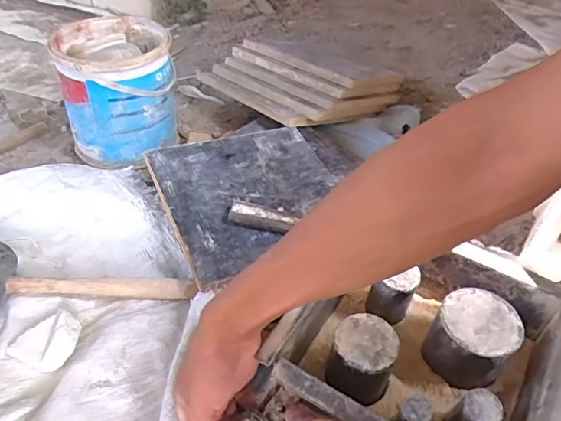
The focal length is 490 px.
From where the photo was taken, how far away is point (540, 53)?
1261 millimetres

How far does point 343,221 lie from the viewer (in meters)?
0.329

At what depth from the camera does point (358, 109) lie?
2.961 ft

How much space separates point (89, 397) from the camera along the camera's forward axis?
493 millimetres

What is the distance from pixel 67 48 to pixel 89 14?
1.945 ft

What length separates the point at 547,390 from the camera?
42.0 cm

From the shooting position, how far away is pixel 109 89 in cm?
67.6

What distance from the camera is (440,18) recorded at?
4.663ft

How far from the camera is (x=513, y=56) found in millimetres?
1235

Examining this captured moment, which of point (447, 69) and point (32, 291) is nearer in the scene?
point (32, 291)

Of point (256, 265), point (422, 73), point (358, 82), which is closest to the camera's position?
point (256, 265)

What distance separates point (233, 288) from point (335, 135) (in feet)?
1.693

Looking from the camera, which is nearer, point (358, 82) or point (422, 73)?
point (358, 82)

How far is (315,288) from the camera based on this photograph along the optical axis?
1.199ft

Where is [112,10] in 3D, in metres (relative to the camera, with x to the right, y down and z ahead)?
(-0.424, -0.503, 1.217)

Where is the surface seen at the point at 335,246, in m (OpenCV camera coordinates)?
(0.038, 0.025, 0.338)

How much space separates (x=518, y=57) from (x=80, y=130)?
1.053 meters

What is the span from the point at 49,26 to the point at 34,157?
558mm

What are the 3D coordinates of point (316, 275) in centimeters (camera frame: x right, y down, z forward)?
(2.6, 4.8, 35.7)

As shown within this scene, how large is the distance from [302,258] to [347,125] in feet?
1.852

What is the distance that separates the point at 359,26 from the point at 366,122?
1.864 ft

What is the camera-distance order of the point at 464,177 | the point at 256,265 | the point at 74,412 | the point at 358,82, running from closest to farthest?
the point at 464,177 < the point at 256,265 < the point at 74,412 < the point at 358,82

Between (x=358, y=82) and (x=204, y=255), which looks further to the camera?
(x=358, y=82)
